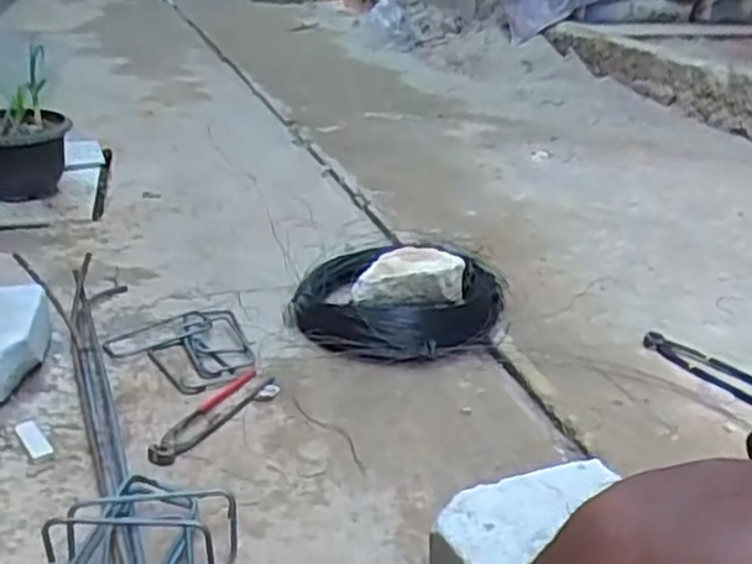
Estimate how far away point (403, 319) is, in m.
1.172
